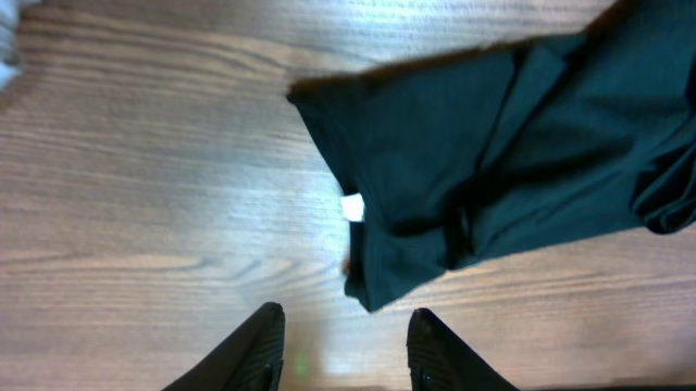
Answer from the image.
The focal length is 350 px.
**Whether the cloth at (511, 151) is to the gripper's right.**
yes

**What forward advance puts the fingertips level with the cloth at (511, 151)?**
approximately 16.9 centimetres

